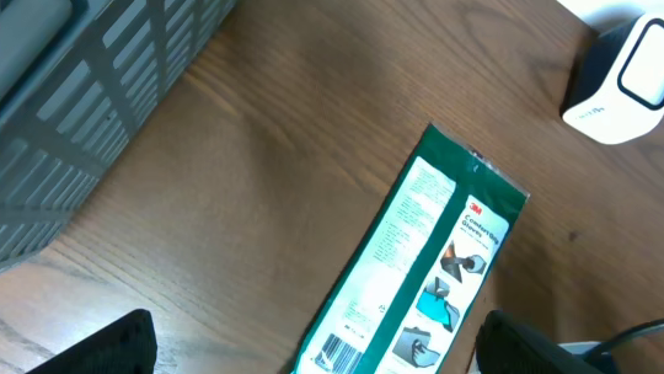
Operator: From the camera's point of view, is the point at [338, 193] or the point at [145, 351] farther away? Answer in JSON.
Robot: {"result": "point at [338, 193]"}
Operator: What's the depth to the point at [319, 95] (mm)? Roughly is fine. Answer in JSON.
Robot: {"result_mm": 399}
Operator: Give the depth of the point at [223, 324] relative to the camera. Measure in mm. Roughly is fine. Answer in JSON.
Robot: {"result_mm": 346}
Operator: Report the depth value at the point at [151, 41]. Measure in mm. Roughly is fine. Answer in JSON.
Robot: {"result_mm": 191}
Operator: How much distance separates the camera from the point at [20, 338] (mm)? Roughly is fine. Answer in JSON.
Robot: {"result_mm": 298}
